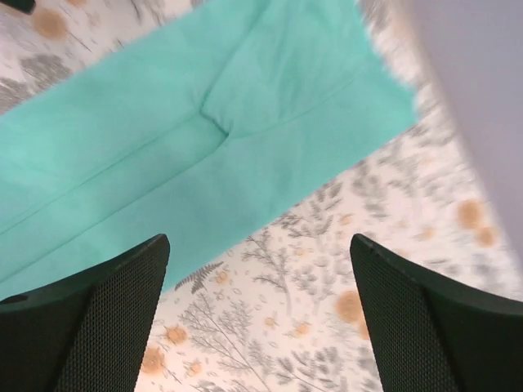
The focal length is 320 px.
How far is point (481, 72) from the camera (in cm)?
34.7
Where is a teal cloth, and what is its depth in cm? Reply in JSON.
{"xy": [204, 128], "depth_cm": 35.3}
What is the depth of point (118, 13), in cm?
33.4
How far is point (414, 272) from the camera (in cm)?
9.7
